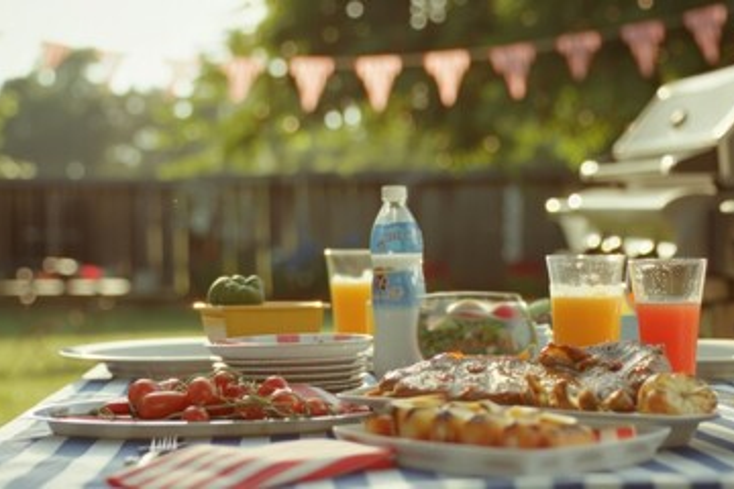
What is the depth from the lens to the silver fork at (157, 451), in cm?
221.7
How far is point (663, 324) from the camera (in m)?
2.906
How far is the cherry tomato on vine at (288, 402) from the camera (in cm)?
240.6
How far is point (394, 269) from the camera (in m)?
3.135
